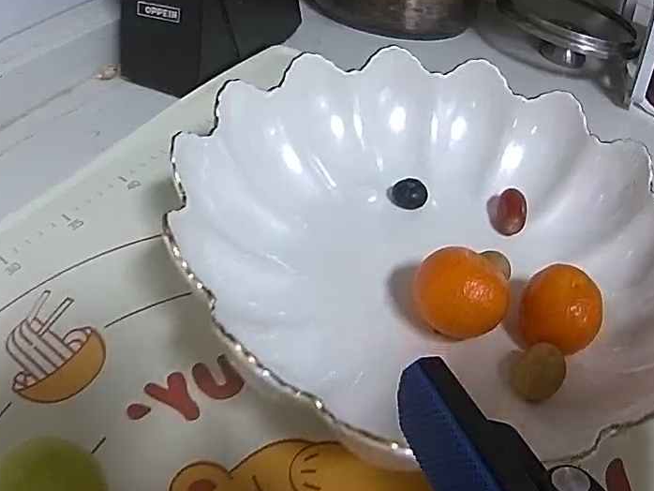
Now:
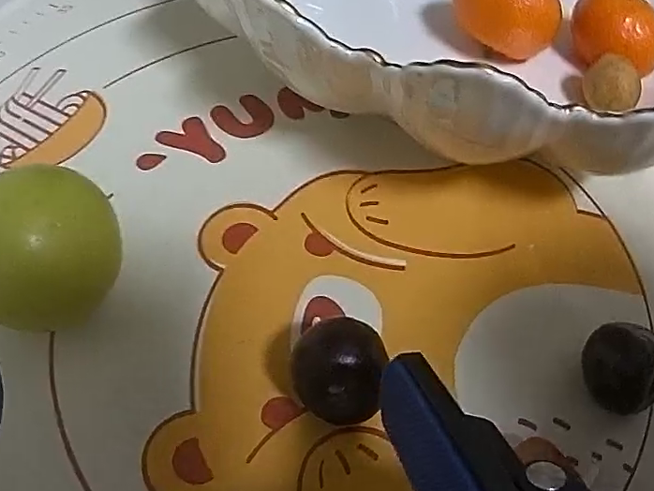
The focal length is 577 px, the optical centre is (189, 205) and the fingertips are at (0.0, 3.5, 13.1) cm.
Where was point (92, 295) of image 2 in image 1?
out of view
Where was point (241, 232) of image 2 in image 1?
[203, 487]
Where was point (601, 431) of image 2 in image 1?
out of view
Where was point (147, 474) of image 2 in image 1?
out of view
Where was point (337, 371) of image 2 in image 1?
out of view
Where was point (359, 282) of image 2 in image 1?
out of view
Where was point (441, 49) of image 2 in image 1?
[396, 324]
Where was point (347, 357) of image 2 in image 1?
out of view
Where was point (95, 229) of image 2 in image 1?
[86, 487]
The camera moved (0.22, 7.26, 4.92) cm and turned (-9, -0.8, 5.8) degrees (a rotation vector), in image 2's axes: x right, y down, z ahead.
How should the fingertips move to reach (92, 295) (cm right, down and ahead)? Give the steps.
Same point in image 1: out of view, so can't triangulate
Estimated depth ≈ 15.8 cm
Right of the camera = (x − centre x) × depth ÷ focal length = (92 − 189) × 15.8 ÷ 577 = -2.7 cm
Down from the camera = (y − centre y) × depth ÷ focal length = (295 − 205) × 15.8 ÷ 577 = 2.5 cm
From the fingertips = (right, down, depth) − fingertips = (-2.7, 2.5, 15.8) − (0.0, 3.5, 13.1) = (-2.7, -1.0, 2.7) cm
Between the fingers? no
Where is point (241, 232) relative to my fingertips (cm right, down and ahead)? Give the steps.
Same point in image 1: (203, 487)
Lens distortion: too large to triangulate
Estimated depth ≈ 19.0 cm
Right of the camera = (x − centre x) × depth ÷ focal length = (241 − 189) × 19.0 ÷ 577 = 1.7 cm
Down from the camera = (y − centre y) × depth ÷ focal length = (232 − 205) × 19.0 ÷ 577 = 0.9 cm
From the fingertips = (right, down, depth) − fingertips = (1.7, 0.9, 19.0) − (0.0, 3.5, 13.1) = (1.7, -2.6, 5.9) cm
Between the fingers? no
